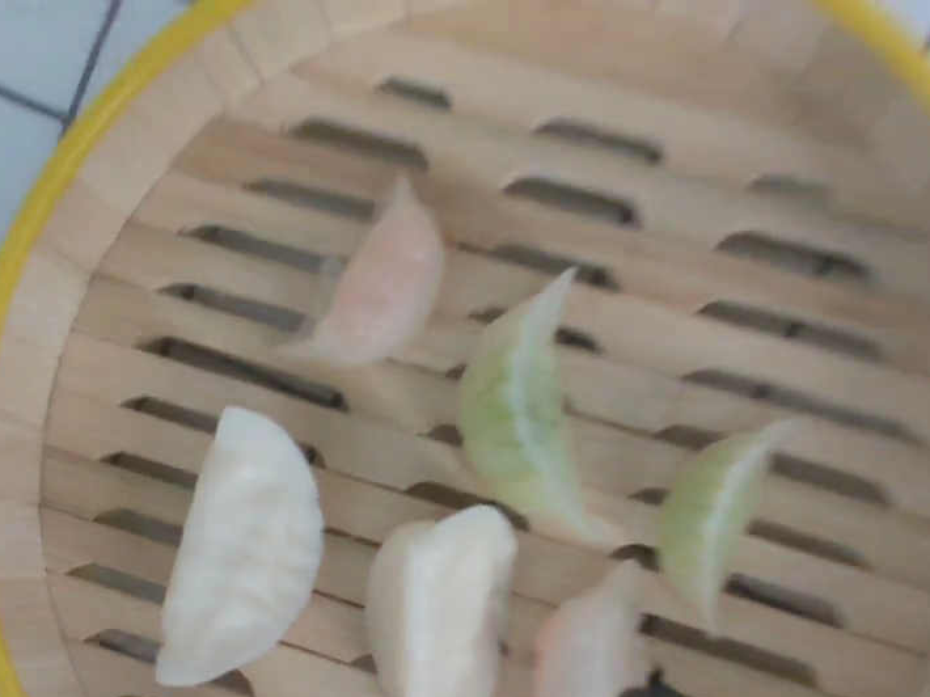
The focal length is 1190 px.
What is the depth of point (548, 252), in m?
0.262
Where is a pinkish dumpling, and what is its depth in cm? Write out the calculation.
Pixel: (388, 279)
Edge pixels: (341, 366), (418, 199)
Size in the image = √((418 − 341)² + (366 − 199)²) = 184 px
Actual size ≈ 3.9 cm
Distance from the camera = focal length × actual size / size in the image = 1190 × 3.9 / 184 = 25.2 cm
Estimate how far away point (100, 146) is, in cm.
24.0
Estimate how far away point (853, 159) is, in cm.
24.1
